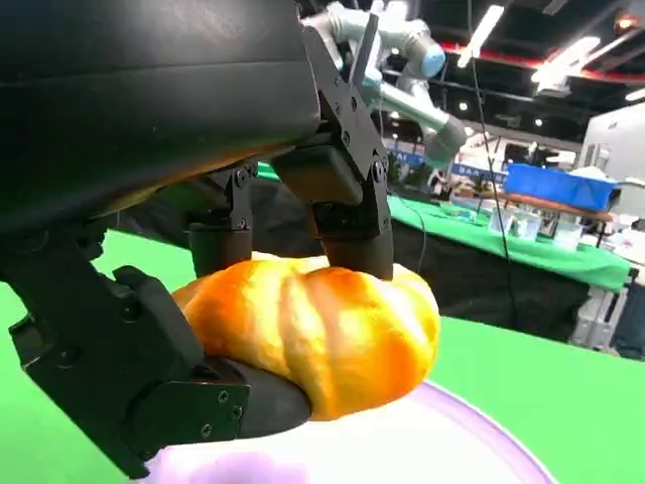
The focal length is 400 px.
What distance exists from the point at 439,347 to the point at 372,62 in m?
1.491

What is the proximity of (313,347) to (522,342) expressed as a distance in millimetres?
434

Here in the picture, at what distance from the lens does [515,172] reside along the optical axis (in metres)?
1.003

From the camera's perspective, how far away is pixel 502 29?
16.457 feet

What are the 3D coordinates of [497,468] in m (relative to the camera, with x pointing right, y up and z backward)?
(0.091, -0.122, -0.212)

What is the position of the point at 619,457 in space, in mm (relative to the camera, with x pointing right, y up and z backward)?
(197, -145, -265)

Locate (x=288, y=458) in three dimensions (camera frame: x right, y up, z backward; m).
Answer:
(-0.020, -0.109, -0.199)

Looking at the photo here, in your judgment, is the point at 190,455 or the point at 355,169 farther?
the point at 190,455

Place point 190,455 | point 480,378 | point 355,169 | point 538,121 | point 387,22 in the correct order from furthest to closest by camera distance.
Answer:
point 538,121, point 387,22, point 480,378, point 190,455, point 355,169

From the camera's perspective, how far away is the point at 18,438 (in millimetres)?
182

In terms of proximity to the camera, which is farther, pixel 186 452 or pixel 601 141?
pixel 601 141

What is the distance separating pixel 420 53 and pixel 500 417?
5.449 feet

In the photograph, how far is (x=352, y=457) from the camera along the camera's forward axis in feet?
0.685

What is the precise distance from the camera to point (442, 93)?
564.2cm

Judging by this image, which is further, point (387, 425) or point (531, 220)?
point (531, 220)

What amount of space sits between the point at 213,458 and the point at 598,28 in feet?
19.360

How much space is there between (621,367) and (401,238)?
0.521 metres

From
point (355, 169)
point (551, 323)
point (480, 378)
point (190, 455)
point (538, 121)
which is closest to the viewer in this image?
point (355, 169)

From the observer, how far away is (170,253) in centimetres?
54.8

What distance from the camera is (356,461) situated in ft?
0.679

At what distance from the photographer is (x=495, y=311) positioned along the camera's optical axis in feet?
2.958

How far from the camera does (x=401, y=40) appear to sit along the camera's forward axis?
1.665 m

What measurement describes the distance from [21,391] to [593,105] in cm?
663.9
